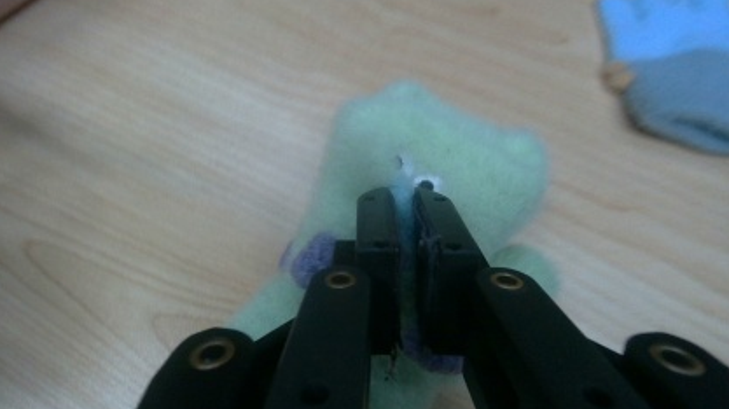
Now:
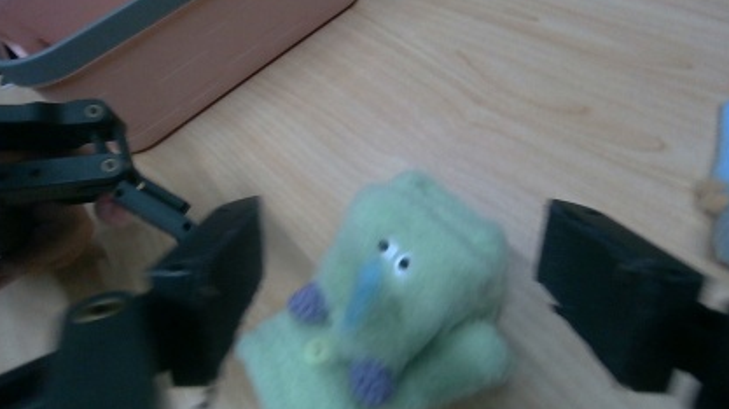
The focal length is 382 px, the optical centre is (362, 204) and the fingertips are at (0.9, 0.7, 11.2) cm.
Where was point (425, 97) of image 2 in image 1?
[329, 3]
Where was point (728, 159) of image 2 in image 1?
[621, 43]
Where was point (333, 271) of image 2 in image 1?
[343, 210]
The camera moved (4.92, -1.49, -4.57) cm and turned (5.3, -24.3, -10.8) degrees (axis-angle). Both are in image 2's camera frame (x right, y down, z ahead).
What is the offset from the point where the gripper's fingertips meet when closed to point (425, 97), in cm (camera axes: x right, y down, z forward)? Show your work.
Same point in image 1: (329, 3)
Lens distortion: small
With the camera's turn undone = (329, 3) rotated by (-5.3, 24.3, 10.8) degrees = (531, 46)
Shift in x = 531 − 425 = 106 px
Pixels from centre = 531 − 362 = 169 px
Depth = (focal length × move right − pixels from centre × move ahead) ÷ shift = (382 × 4.92 − 169 × (-4.57)) ÷ 106 = (1879.44 − (-772.33)) ÷ 106 = 2651.77 ÷ 106 = 25.0 cm
Right of the camera = (x − centre x) × depth ÷ focal length = (425 − 362) × 25.0 ÷ 382 = 4.1 cm
Down from the camera = (y − centre y) × depth ÷ focal length = (97 − 204) × 25.0 ÷ 382 = -7.0 cm
Offset = (right, down, depth) − fingertips = (4.1, -7.0, 25.0) − (0.9, 0.7, 11.2) = (3.2, -7.7, 13.8) cm
Would the fingertips close on that exact spot? no
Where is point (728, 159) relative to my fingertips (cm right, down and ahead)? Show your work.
Same point in image 1: (621, 43)
Lens distortion: small
With the camera's turn undone = (621, 43) rotated by (-5.3, 24.3, 10.8) degrees = (1007, 101)
Shift in x = 1007 − 728 = 279 px
Pixels from centre = 1007 − 362 = 645 px
Depth = (focal length × move right − pixels from centre × move ahead) ÷ shift = (382 × 4.92 − 645 × (-4.57)) ÷ 279 = (1879.44 − (-2947.65)) ÷ 279 = 4827.09 ÷ 279 = 17.3 cm
Right of the camera = (x − centre x) × depth ÷ focal length = (728 − 362) × 17.3 ÷ 382 = 16.6 cm
Down from the camera = (y − centre y) × depth ÷ focal length = (159 − 204) × 17.3 ÷ 382 = -2.0 cm
Offset = (right, down, depth) − fingertips = (16.6, -2.0, 17.3) − (0.9, 0.7, 11.2) = (15.7, -2.7, 6.1) cm
Would the fingertips close on that exact spot? no
